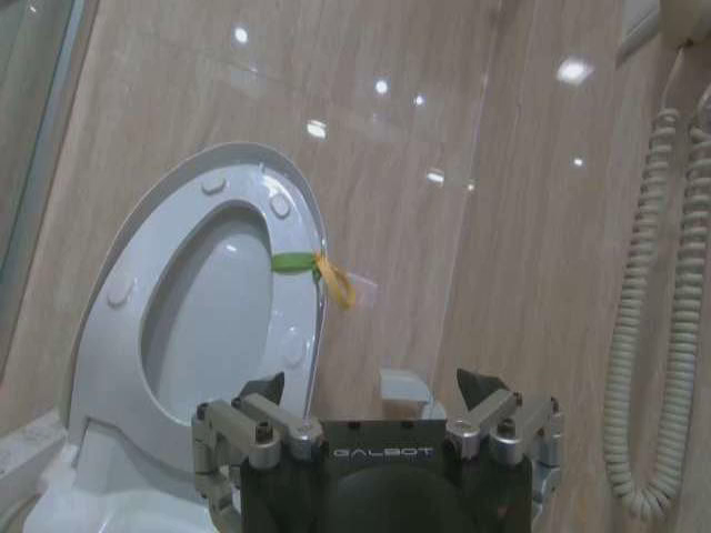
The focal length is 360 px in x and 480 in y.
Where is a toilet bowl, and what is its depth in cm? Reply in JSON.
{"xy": [191, 317], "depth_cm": 64.1}
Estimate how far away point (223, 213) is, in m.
0.676
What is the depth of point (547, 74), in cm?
63.4
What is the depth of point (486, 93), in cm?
98.7
